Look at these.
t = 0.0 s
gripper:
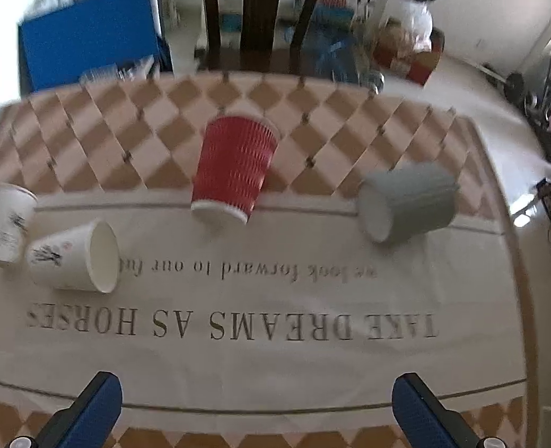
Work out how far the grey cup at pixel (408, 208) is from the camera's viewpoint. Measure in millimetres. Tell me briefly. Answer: It's roughly 337 mm from the lens.
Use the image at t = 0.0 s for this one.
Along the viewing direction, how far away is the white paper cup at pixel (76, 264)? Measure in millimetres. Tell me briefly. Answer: It's roughly 268 mm from the lens.
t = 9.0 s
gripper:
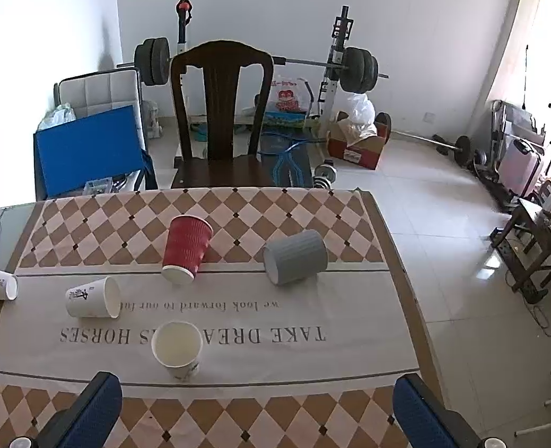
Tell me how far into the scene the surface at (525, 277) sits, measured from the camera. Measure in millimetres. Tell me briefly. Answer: Somewhere near 1638 mm.
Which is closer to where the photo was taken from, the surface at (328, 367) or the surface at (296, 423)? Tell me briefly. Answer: It's the surface at (296, 423).
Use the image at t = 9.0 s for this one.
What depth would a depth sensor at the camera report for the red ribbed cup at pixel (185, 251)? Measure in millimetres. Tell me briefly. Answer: Estimated at 577 mm.
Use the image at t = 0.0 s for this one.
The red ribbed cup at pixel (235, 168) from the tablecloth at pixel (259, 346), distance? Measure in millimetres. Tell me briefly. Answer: That's roughly 184 mm.
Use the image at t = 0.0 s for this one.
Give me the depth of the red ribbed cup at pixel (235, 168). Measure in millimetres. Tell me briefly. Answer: Estimated at 333 mm.
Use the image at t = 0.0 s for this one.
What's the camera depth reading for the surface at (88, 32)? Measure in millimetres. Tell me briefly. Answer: Looks like 807 mm.
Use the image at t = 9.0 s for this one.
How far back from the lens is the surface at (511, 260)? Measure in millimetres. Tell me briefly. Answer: Depth: 1862 mm.
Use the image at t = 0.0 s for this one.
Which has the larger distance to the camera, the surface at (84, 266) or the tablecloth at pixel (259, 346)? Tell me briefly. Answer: That would be the tablecloth at pixel (259, 346).
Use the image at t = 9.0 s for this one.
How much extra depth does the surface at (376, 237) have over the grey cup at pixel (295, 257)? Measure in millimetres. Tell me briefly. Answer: 170 mm behind.
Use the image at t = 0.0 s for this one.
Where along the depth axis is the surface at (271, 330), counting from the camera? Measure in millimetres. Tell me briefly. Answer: 329 mm, roughly.
